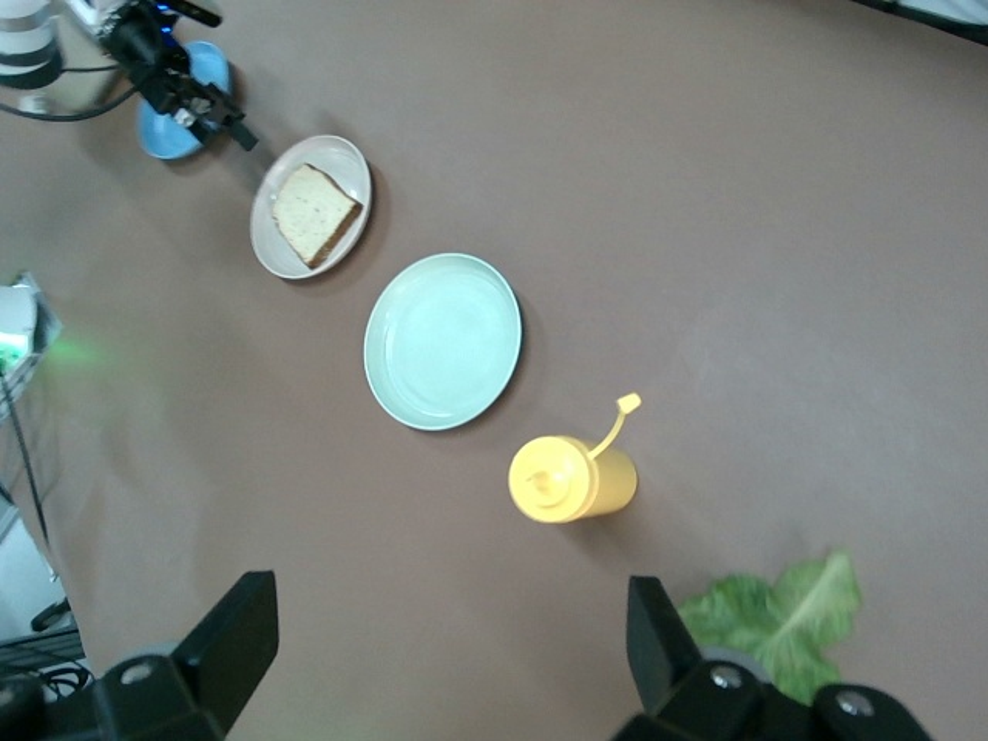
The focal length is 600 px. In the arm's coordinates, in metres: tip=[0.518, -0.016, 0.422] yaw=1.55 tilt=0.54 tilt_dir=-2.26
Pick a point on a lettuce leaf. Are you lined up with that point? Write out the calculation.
Lettuce leaf: at (783, 624)
Where the gripper would land: (682, 523)
Offset right in the picture ≈ 0.076 m
Offset up in the picture ≈ -0.077 m
Picture right, in the arm's axes = (cos(yaw), sin(yaw)) = (cos(1.55), sin(1.55)) = (0.021, 1.000)
Picture up, in the arm's axes = (-sin(yaw), cos(yaw)) = (-1.000, 0.021)
Move = offset right × picture right + offset up × picture up = 0.076 × (0.021, 1.000) + (-0.077) × (-1.000, 0.021) = (0.079, 0.074) m
Target = tip + move = (0.518, -0.016) + (0.079, 0.074) = (0.597, 0.058) m
Length of the move = √(0.079² + 0.074²) = 0.108 m
Lined up (within 0.02 m)? 0.108 ≥ 0.02, so no
